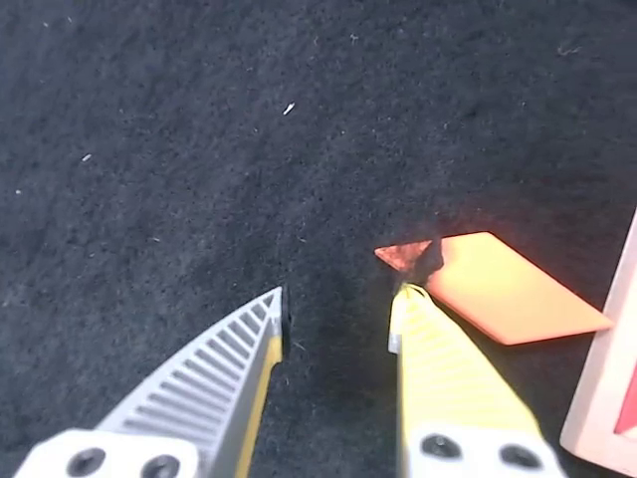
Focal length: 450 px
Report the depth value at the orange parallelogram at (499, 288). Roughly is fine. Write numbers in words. Fourteen centimetres.
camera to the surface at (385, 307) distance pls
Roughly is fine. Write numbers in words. Fourteen centimetres.
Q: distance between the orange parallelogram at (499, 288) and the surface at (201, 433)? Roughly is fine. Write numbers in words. Ten centimetres.
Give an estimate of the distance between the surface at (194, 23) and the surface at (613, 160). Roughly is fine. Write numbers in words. Fourteen centimetres.
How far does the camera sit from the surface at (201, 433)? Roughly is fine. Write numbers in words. Eight centimetres.
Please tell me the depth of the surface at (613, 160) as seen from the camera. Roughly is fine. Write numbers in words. Fifteen centimetres.
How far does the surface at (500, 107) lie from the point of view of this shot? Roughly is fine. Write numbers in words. Fourteen centimetres.
